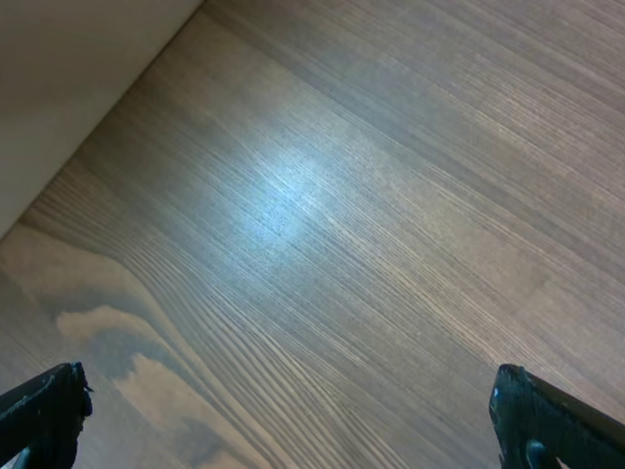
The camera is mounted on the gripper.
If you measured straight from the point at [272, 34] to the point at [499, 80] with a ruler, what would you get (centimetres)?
24.9
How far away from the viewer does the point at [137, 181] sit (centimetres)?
46.7
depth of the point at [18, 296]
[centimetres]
46.3
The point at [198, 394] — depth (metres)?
0.430
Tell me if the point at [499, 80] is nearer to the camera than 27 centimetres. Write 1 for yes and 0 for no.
0
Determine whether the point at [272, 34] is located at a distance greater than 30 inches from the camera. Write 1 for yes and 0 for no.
0
